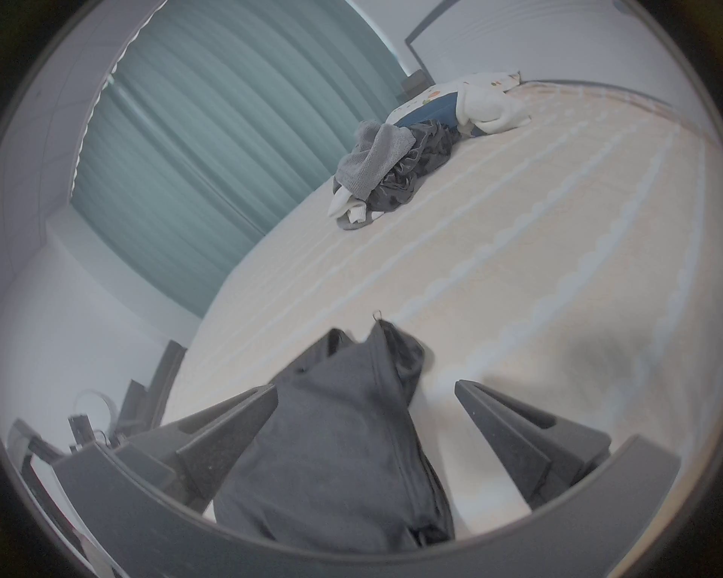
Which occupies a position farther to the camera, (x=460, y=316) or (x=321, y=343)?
(x=321, y=343)

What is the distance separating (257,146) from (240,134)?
17.4cm

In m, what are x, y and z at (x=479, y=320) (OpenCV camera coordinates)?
(0.090, 0.023, 0.134)

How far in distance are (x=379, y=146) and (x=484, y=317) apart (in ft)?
0.977

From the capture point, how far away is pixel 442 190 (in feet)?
0.886

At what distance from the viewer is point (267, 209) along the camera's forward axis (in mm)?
1489

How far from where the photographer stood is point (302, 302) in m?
0.324

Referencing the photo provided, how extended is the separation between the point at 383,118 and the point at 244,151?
3.525 feet

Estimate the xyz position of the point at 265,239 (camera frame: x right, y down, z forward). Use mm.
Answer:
(-638, -331, 1208)

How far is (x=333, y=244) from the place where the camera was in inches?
15.15

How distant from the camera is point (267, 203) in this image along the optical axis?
1455 mm

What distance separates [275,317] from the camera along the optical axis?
36.2 cm

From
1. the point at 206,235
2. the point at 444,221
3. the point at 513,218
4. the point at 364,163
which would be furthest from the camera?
the point at 206,235

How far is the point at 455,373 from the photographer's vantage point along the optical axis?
0.123 meters

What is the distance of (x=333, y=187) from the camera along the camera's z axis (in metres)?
0.435

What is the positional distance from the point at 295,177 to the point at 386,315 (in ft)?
5.154

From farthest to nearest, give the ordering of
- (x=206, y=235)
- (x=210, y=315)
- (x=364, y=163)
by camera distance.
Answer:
1. (x=206, y=235)
2. (x=210, y=315)
3. (x=364, y=163)

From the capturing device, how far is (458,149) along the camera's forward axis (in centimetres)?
32.5

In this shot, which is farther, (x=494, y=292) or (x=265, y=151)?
(x=265, y=151)

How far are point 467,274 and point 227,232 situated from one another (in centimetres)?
197.6

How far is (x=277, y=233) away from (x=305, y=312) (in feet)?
2.850

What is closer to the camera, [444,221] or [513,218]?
[513,218]

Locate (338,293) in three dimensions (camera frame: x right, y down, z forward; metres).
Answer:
(-0.031, 0.006, 0.270)
